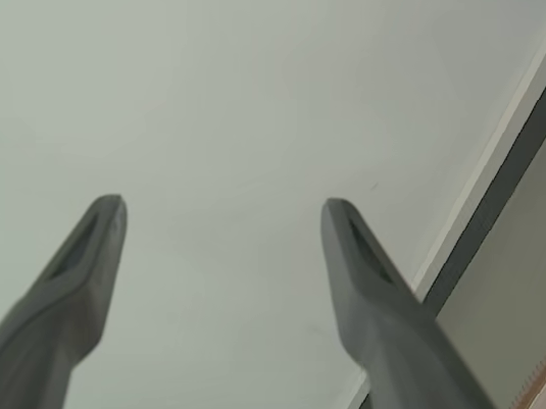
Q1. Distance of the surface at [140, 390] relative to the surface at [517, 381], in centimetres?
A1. 58.4

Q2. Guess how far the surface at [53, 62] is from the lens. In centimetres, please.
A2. 51.7

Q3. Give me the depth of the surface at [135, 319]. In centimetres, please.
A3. 76.0

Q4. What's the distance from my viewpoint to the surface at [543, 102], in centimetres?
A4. 63.0

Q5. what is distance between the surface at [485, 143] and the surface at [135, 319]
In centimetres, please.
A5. 55.8

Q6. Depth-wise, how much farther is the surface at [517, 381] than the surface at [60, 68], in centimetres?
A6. 14.7

